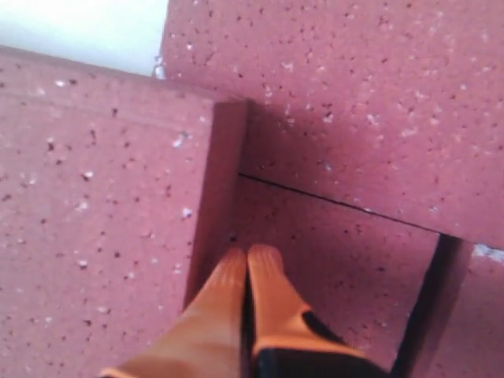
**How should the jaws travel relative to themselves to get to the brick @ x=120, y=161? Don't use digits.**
left: three centimetres / up: four centimetres / back: one centimetre

